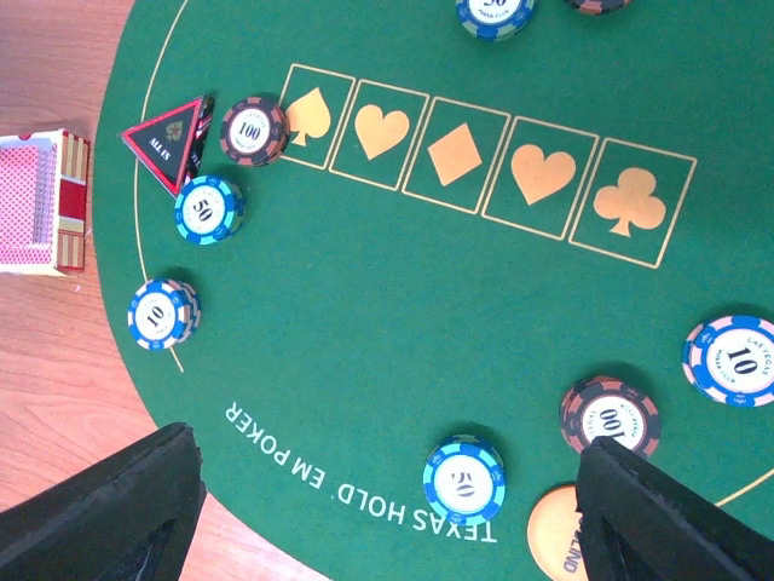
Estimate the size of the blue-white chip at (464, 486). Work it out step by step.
Physical size: about 4.2 cm
Endpoints: (464, 436), (464, 524)
Apparent size = 524 - 436 = 88 px
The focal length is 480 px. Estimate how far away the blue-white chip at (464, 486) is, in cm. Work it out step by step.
Depth = focal length * physical size / apparent size = 480 * 4.2 / 88 = 22.9 cm
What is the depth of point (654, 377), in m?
0.224
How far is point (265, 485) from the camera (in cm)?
27.3
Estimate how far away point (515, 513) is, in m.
0.237
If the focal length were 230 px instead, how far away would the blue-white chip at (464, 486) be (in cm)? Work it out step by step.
Depth = focal length * physical size / apparent size = 230 * 4.2 / 88 = 11.0 cm
